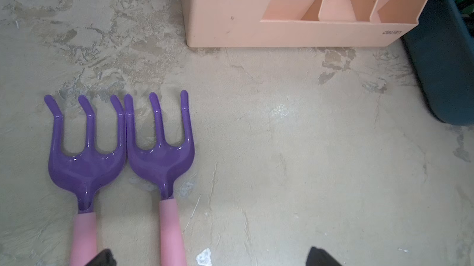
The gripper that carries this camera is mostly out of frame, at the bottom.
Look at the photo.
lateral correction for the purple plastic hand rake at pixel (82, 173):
left
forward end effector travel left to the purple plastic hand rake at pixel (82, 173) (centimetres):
10.3
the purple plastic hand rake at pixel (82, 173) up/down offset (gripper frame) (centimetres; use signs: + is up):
-2.2
